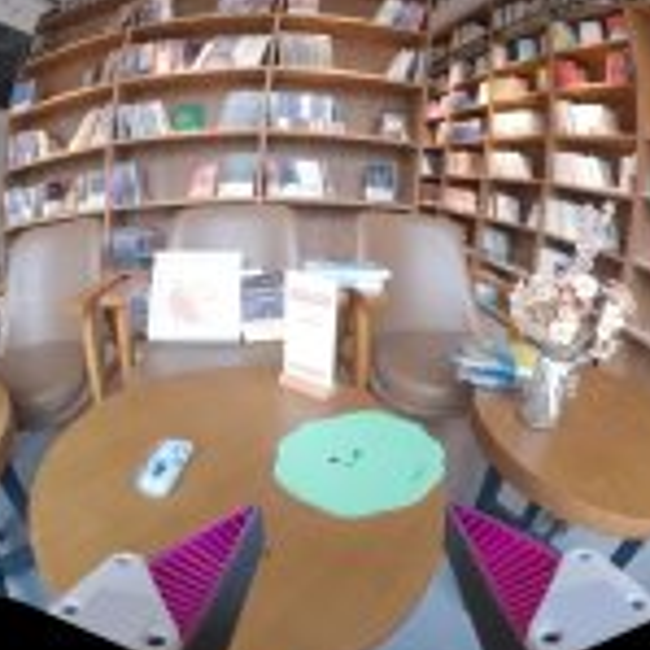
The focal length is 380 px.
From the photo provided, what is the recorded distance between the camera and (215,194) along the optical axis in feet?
7.018

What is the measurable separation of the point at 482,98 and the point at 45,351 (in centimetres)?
371.4

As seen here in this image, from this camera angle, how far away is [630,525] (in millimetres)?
370

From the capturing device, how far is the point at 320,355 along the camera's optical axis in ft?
2.219

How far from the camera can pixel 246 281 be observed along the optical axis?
120.2 centimetres

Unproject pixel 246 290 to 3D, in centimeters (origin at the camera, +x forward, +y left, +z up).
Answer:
(119.4, 24.9, 11.3)

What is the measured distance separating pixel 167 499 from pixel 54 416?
2.136 ft

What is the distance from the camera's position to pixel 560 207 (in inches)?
84.11

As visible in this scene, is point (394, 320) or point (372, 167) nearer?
point (394, 320)

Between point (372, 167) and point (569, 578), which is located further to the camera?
point (372, 167)

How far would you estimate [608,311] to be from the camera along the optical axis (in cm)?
44.4

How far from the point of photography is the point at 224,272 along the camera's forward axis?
3.877ft

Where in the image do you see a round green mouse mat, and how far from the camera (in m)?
(359,460), 0.521 m

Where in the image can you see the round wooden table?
(263, 578)

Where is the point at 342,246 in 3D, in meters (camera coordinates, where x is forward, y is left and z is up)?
(2.455, -0.107, 0.514)

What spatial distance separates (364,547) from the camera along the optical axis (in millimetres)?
374

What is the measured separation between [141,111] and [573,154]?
8.536 ft

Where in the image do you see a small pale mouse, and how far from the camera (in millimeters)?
[163, 464], 461 millimeters

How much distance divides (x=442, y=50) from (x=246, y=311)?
417.1 cm

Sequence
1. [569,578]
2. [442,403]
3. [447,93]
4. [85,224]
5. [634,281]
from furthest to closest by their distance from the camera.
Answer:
[447,93], [634,281], [85,224], [442,403], [569,578]
